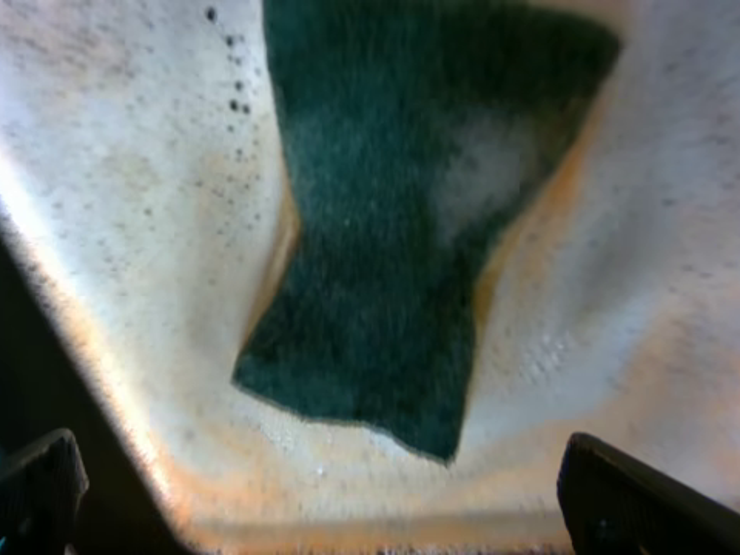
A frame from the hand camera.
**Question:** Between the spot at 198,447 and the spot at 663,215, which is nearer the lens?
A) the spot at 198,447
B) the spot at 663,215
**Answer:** B) the spot at 663,215

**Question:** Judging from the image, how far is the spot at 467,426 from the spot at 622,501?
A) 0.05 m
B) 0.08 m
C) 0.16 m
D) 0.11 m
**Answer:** A) 0.05 m

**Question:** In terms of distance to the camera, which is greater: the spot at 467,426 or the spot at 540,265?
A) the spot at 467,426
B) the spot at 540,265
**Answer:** A) the spot at 467,426

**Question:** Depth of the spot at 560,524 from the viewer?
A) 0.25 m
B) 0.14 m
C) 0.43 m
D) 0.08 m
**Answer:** B) 0.14 m

